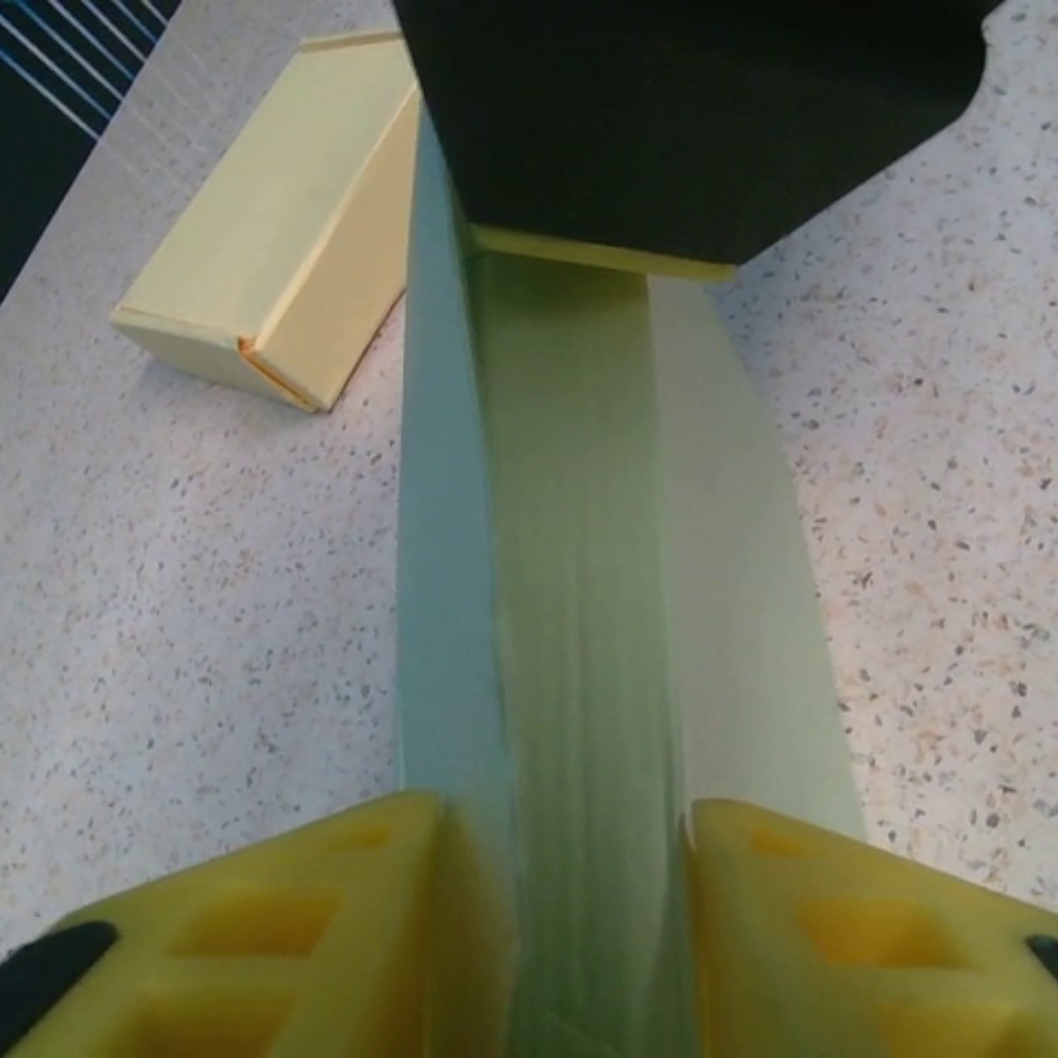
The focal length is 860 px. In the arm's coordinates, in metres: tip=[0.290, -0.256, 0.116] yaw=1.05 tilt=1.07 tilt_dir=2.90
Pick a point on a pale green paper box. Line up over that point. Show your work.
Pale green paper box: pixel (580, 552)
Going straight down, the gripper lands at: (569, 843)
Error right in the picture ≈ 0.002 m
Error up in the picture ≈ 0.035 m
Picture right, in the arm's axes = (cos(yaw), sin(yaw)) = (cos(1.05), sin(1.05)) = (0.498, 0.867)
Picture up, in the arm's axes = (-sin(yaw), cos(yaw)) = (-0.867, 0.498)
Move = error right × picture right + error up × picture up = 0.002 × (0.498, 0.867) + 0.035 × (-0.867, 0.498) = (-0.029, 0.019) m
New position = tip + move = (0.290, -0.256) + (-0.029, 0.019) = (0.261, -0.237) m
Length of the move = √((-0.029)² + 0.019²) = 0.035 m
Lined up before moving (within 0.02 m)? 0.035 ≥ 0.02, so no
